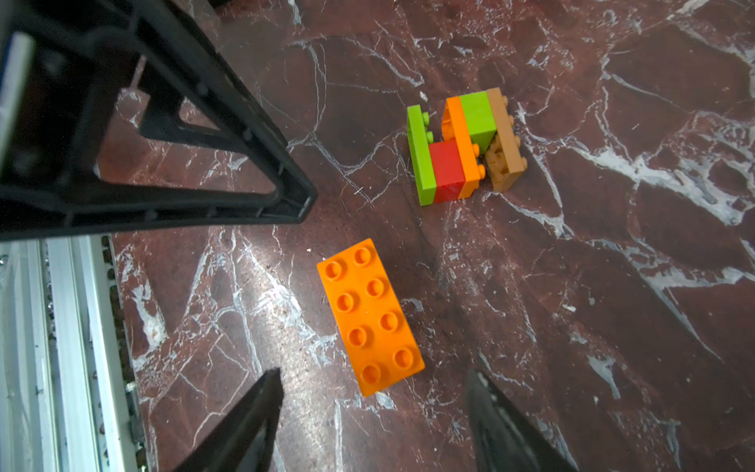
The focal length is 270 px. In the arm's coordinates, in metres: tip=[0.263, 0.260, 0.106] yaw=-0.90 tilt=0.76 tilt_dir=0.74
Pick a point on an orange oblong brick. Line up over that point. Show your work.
Orange oblong brick: at (371, 320)
Spot straight below the gripper: (376, 369)
Gap right in the image: about -0.004 m
Gap up in the image: about 0.020 m
Image right, in the arm's axes = (cos(yaw), sin(yaw)) = (cos(-0.90), sin(-0.90)) = (0.622, -0.783)
Image up, in the arm's axes = (-sin(yaw), cos(yaw)) = (0.783, 0.622)
Move = gap right * image right + gap up * image up = -0.004 * (0.622, -0.783) + 0.020 * (0.783, 0.622) = (0.013, 0.016) m
Goal = tip + move = (0.263, 0.260) + (0.013, 0.016) = (0.276, 0.276) m
Length of the move = sqrt(0.013^2 + 0.016^2) = 0.021 m
Lined up before the move (within 0.02 m)? 0.021 >= 0.02, so no
